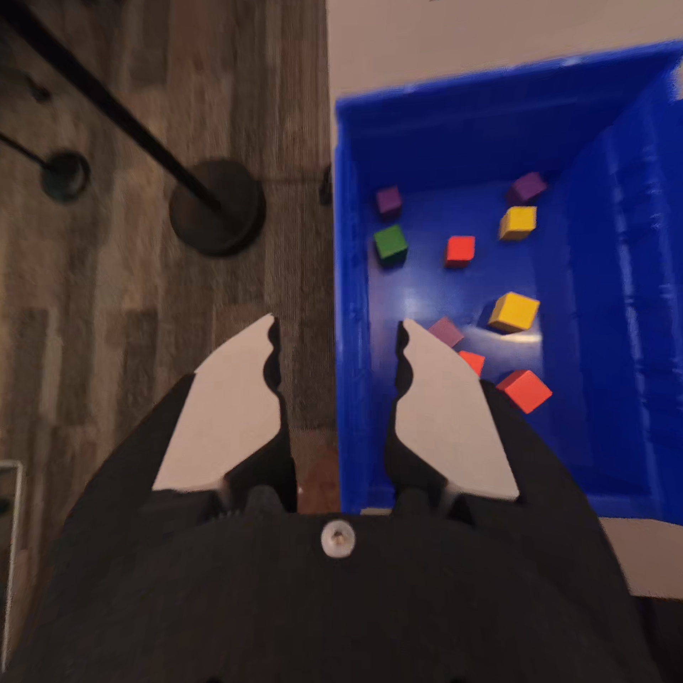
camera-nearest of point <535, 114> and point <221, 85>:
point <535, 114>
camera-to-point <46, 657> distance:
4 cm
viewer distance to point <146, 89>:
128 cm
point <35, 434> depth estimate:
123 cm
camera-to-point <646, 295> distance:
19 cm
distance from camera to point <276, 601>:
4 cm
